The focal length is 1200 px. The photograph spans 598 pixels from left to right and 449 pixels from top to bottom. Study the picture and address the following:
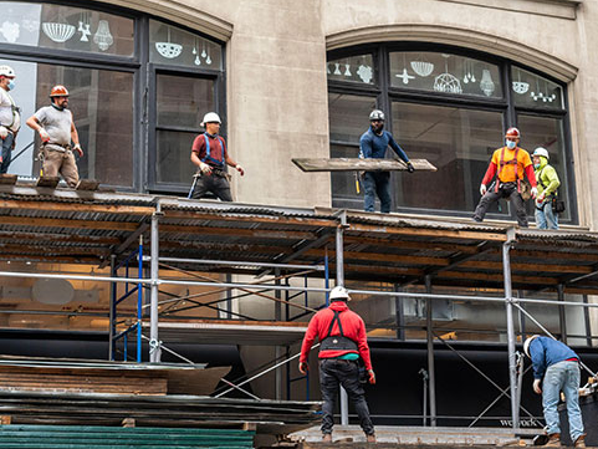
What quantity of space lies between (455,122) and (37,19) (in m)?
8.58

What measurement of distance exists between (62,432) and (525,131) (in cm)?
1446

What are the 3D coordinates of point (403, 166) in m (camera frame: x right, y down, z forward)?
(1.79, -1.00, 20.61)

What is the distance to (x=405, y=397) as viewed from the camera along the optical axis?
2229 centimetres

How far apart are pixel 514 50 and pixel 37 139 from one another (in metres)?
10.1

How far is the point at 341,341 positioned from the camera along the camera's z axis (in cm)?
1581

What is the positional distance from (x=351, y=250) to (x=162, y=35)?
604 cm

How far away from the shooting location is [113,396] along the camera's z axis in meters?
14.3

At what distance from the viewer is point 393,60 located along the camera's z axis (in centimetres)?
2451

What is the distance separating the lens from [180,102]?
2268 cm

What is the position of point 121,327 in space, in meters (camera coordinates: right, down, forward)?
(-3.07, 1.78, 20.74)

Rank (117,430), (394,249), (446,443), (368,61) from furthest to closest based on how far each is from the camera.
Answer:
(368,61) → (394,249) → (446,443) → (117,430)

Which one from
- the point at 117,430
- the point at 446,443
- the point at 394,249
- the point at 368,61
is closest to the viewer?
the point at 117,430

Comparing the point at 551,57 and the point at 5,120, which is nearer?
the point at 5,120

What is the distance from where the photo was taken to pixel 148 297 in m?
21.0

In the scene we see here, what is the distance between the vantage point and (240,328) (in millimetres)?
17894

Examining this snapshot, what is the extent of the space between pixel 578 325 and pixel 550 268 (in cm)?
287

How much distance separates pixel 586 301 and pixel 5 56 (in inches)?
484

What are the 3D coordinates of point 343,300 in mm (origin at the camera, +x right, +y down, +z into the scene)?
(601, 1018, 16099)

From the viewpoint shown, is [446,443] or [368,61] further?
[368,61]

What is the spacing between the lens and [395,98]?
79.6ft

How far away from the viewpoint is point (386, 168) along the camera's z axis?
805 inches

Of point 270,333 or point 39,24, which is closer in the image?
point 270,333
